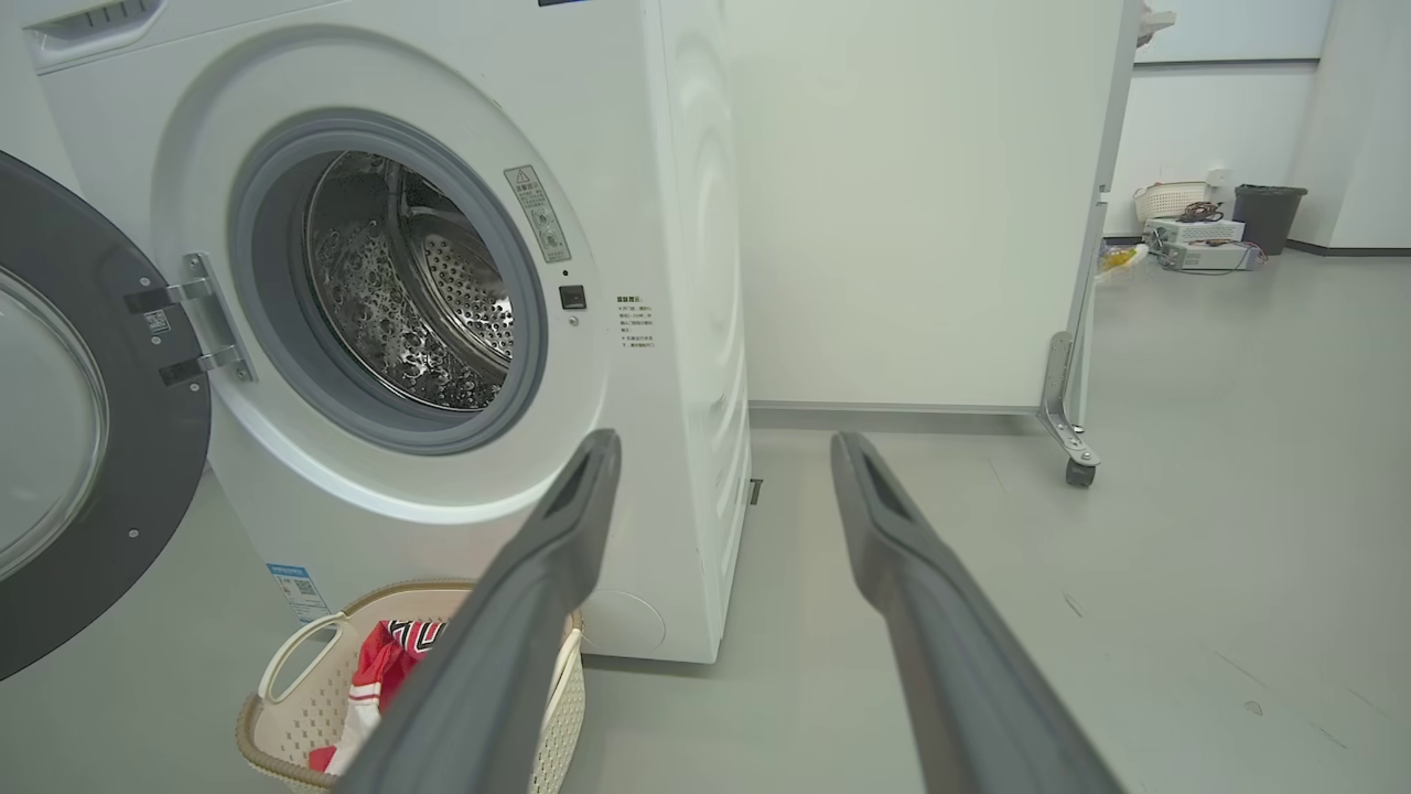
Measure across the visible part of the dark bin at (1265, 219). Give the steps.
Real size ~ 21.7 cm
Opposite edges: (1233, 216), (1292, 222)
Size in the image = sqrt((1292 - 1233)**2 + (222 - 216)**2) = 59 px
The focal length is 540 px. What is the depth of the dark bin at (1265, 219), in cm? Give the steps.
Depth = focal length * real size / size in the image = 540 * 21.7 / 59 = 198.6 cm
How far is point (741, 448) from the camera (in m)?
0.795
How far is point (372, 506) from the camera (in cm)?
56.6
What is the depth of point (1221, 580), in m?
0.665
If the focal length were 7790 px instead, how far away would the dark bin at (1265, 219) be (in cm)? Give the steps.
Depth = focal length * real size / size in the image = 7790 * 21.7 / 59 = 2865.1 cm
